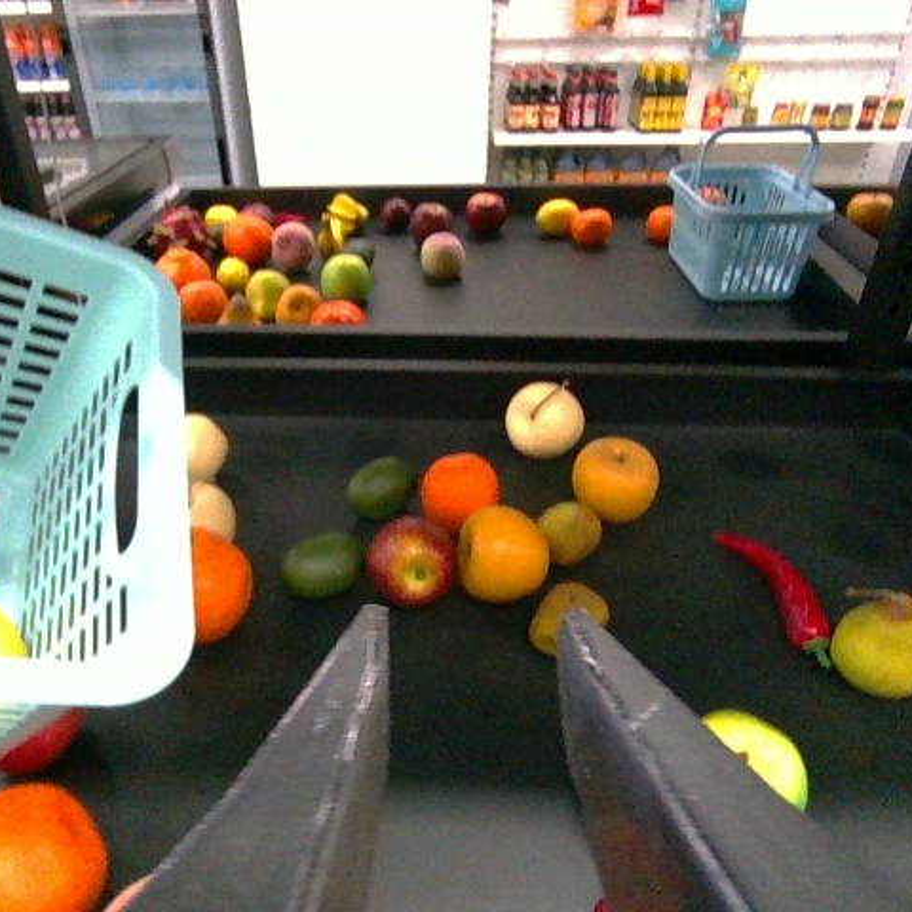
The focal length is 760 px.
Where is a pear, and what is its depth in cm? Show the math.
Location: (882, 643)
Opposite edges: (872, 693), (905, 594)
Apparent size = √((905 - 872)² + (693 - 594)²) = 104 px
Real size ≈ 8.0 cm
Distance = focal length × real size / apparent size = 760 × 8.0 / 104 = 58.5 cm
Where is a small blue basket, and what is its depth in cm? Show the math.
Location: (741, 228)
Opposite edges: (675, 214), (833, 214)
Apparent size = 833 - 675 = 158 px
Real size ≈ 24.5 cm
Distance = focal length × real size / apparent size = 760 × 24.5 / 158 = 117.8 cm
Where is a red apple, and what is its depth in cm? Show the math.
Location: (409, 561)
Opposite edges: (411, 515), (411, 607)
Apparent size = 607 - 515 = 92 px
Real size ≈ 8.2 cm
Distance = focal length × real size / apparent size = 760 × 8.2 / 92 = 67.7 cm
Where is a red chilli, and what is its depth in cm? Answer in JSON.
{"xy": [778, 586], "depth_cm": 67.4}
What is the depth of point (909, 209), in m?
0.793
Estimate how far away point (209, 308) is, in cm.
120.6
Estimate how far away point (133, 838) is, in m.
0.519
